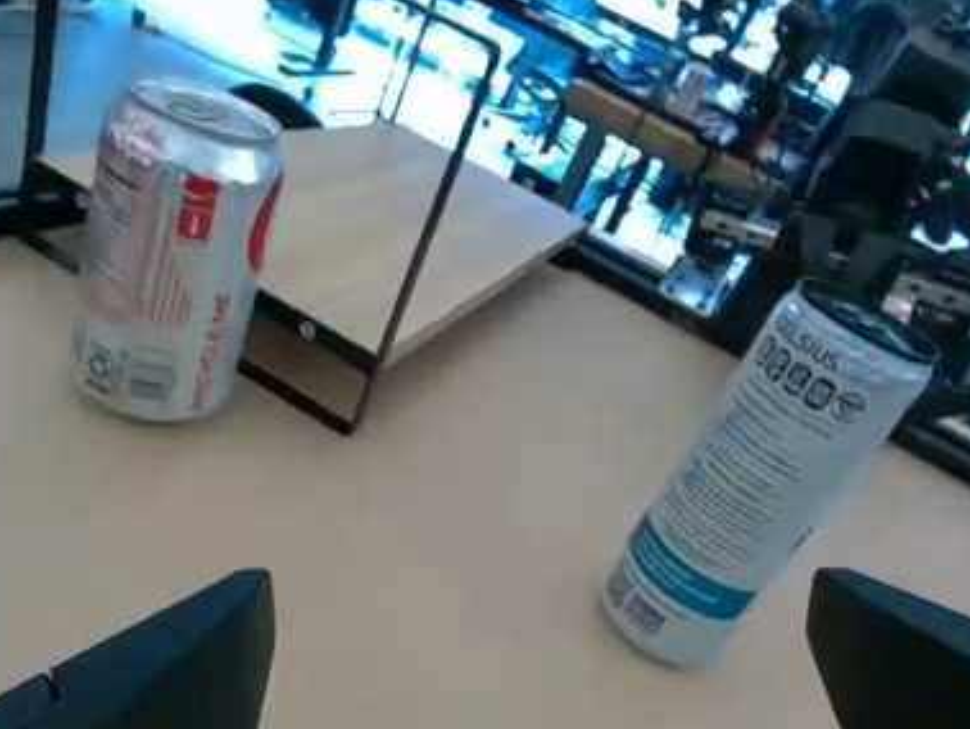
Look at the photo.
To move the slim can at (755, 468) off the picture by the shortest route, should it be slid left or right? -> Right
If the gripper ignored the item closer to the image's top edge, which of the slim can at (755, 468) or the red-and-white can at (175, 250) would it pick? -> The slim can
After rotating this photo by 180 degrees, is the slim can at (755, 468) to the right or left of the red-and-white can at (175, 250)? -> Left
